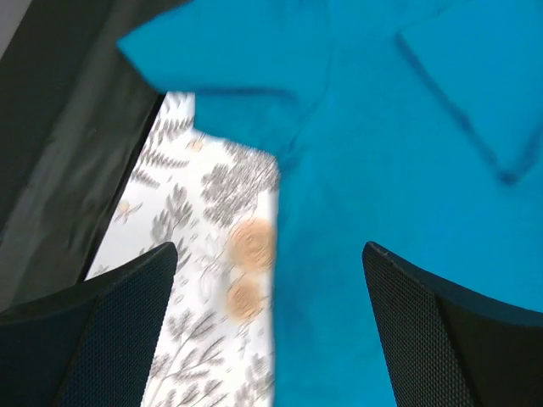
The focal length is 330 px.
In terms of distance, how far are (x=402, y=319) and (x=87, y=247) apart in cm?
22.6

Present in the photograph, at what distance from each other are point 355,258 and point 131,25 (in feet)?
0.859

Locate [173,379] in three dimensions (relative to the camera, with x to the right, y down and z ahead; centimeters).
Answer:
(-7.1, 12.5, 23.9)

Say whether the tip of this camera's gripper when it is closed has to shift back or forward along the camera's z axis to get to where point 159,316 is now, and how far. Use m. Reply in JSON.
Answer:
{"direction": "back", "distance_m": 0.021}

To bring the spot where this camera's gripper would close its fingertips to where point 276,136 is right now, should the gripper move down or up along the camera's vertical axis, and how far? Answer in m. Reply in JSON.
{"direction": "up", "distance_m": 0.076}

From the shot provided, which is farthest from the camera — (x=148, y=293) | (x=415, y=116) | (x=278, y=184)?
(x=415, y=116)

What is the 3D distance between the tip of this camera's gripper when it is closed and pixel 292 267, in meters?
0.114

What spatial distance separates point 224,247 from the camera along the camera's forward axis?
0.256 meters

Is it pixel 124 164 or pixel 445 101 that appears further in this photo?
pixel 445 101

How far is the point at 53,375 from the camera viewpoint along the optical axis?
0.220ft

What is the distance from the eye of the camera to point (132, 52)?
10.05 inches

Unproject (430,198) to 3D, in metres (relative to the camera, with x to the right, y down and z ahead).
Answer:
(0.134, -0.007, 0.279)

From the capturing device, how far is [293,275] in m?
0.257

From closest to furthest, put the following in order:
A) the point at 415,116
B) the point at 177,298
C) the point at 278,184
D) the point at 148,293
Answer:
the point at 148,293 → the point at 177,298 → the point at 278,184 → the point at 415,116

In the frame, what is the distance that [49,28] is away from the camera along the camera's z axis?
0.856 ft

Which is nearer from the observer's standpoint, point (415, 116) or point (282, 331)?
point (282, 331)

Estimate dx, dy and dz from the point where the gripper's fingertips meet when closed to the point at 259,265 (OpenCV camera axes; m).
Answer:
(-0.008, 0.026, 0.108)

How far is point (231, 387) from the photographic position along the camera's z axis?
24.3 centimetres

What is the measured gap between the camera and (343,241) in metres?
0.266

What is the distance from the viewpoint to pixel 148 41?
10.22 inches

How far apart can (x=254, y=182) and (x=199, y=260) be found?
0.073 m

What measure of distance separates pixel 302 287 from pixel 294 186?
7.8cm

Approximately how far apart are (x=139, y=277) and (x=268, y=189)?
16.6 centimetres

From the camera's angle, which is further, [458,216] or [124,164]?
[458,216]

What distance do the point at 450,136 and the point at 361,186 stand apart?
3.75 inches

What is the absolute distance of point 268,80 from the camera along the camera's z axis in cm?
27.6

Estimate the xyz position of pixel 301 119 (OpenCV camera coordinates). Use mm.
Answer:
(25, -72, 275)
